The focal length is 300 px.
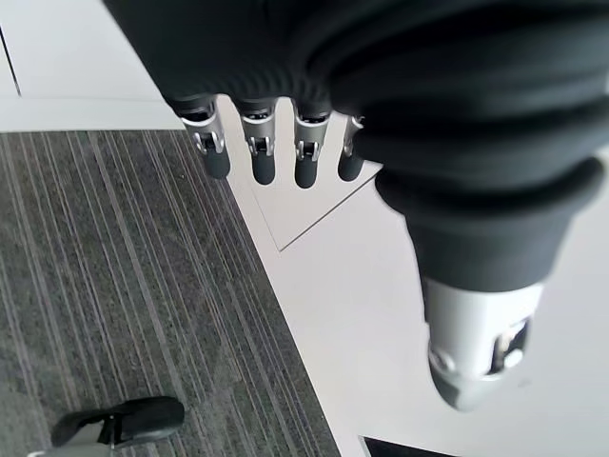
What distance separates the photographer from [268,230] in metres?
0.67

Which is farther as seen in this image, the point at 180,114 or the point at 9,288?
the point at 9,288

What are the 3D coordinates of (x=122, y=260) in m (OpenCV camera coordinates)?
(-0.363, 0.032, 0.573)

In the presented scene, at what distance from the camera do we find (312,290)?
59.4cm

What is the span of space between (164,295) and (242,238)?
0.715 feet

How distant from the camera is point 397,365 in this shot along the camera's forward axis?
459 mm

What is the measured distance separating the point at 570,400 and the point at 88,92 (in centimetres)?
88.5

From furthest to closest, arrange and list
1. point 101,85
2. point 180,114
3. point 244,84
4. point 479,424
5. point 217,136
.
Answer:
1. point 101,85
2. point 479,424
3. point 217,136
4. point 180,114
5. point 244,84

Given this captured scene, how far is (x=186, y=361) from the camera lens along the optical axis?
1.839ft

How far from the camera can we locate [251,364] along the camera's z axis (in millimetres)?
619

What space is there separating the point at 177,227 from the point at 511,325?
68.1 cm

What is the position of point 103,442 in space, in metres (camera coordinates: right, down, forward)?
(-0.295, 0.285, 0.419)

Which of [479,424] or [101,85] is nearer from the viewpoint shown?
[479,424]

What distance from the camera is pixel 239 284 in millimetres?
673

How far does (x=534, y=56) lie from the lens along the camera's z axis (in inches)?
1.44

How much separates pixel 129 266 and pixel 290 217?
327 mm

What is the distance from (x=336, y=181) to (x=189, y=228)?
1.227 ft

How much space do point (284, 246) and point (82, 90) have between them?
50.0 cm

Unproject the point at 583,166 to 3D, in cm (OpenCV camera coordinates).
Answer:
(3.9, -1.1, 4.1)

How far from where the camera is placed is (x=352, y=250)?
48.0cm

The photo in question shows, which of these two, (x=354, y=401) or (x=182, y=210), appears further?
(x=182, y=210)

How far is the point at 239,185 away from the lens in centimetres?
73.9

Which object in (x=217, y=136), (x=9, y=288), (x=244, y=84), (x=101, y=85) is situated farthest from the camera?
(x=101, y=85)
